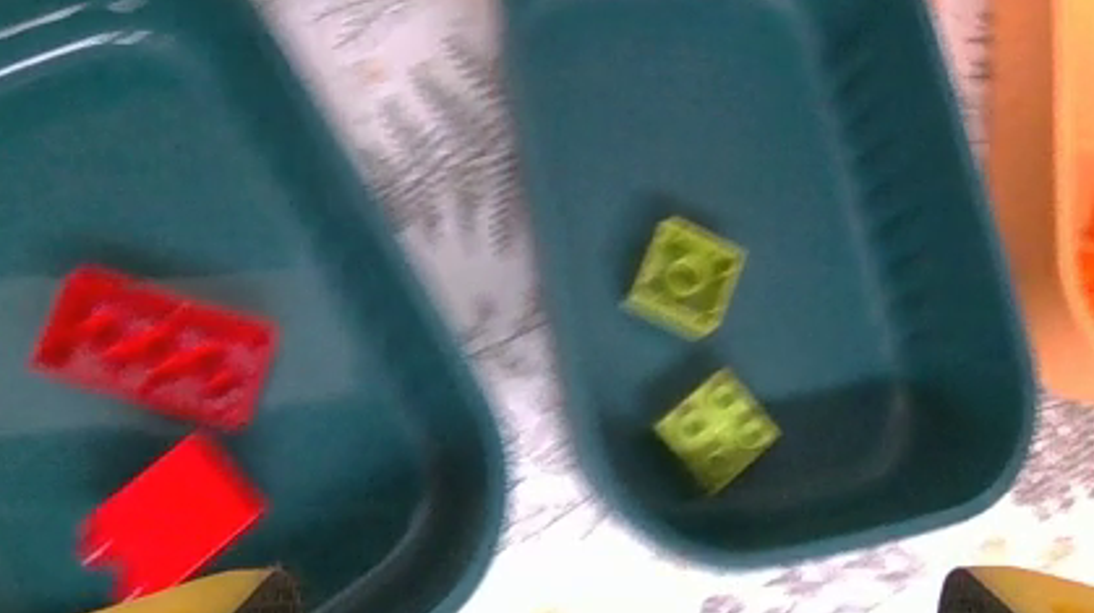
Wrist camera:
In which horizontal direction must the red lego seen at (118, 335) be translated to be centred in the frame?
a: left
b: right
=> b: right
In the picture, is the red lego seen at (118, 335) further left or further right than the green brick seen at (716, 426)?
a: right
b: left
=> b: left
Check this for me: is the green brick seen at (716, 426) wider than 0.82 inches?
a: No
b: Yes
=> b: Yes
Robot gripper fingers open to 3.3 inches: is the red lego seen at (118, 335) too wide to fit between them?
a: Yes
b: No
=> b: No
